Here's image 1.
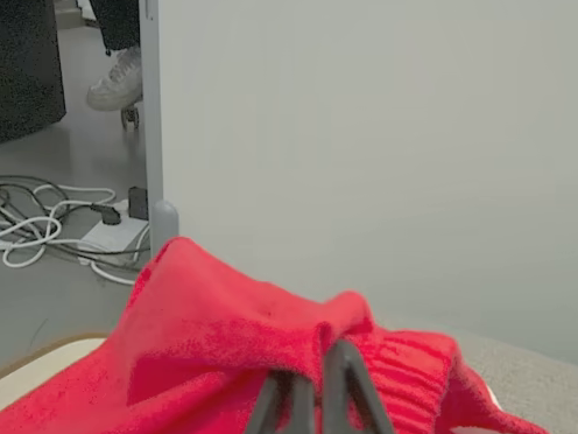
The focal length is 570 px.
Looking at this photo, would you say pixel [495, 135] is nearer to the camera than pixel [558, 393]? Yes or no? No.
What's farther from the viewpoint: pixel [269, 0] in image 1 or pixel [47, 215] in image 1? Pixel [47, 215] in image 1.
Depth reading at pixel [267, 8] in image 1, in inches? Approx. 26.9 inches.
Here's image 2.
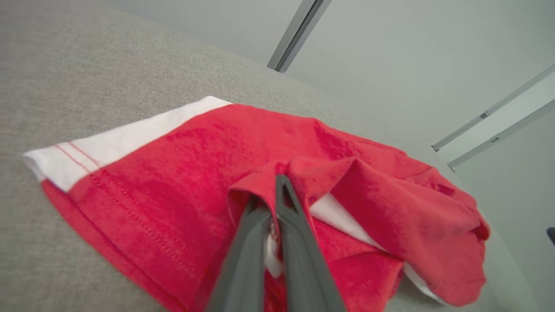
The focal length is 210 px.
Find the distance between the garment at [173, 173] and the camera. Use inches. Approx. 4.5 inches.
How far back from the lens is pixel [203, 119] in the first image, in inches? Approx. 30.4 inches.
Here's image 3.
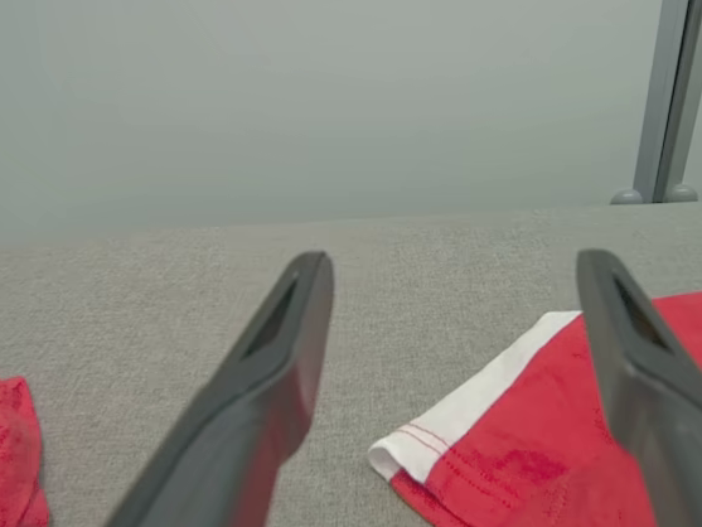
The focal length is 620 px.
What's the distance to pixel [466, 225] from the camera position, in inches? Approx. 16.2 inches.
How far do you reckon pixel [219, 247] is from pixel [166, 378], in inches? Approx. 5.1 inches.
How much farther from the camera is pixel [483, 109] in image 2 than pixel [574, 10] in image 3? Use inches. 13.8 inches.
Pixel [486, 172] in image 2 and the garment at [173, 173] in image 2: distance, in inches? Approx. 51.3 inches.
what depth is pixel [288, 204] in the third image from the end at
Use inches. Approx. 29.8 inches.
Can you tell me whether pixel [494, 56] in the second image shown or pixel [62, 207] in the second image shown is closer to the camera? Pixel [62, 207] in the second image shown.
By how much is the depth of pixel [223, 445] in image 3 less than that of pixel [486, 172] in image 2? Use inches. 34.0 inches.
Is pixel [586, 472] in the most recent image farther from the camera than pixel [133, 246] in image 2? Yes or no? Yes.
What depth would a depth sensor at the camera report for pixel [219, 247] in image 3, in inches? Approx. 16.3 inches.
